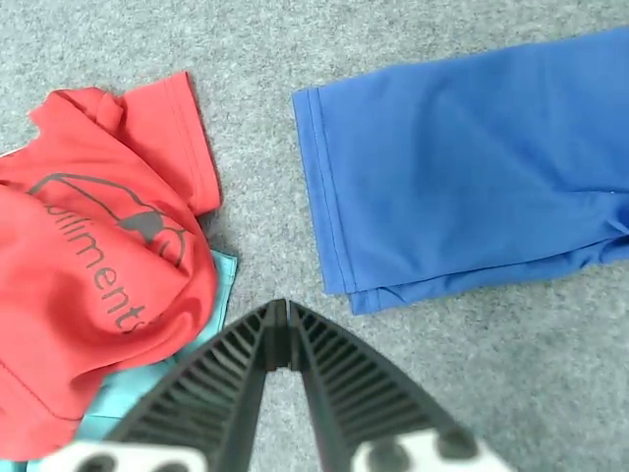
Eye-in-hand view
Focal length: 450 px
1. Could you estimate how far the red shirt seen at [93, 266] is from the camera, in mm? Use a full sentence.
Along the camera's viewing axis, the red shirt seen at [93, 266] is 227 mm out.
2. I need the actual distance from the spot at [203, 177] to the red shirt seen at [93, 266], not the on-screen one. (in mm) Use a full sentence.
The red shirt seen at [93, 266] lies at a distance from the spot at [203, 177] of about 86 mm.
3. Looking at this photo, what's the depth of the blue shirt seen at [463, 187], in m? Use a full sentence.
From the viewpoint of this photo, the blue shirt seen at [463, 187] is 0.257 m away.
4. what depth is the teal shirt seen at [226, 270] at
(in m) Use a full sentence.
The distance between the lens and the teal shirt seen at [226, 270] is 0.269 m.
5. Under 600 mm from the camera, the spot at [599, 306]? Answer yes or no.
Yes.
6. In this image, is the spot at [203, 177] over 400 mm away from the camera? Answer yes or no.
No.
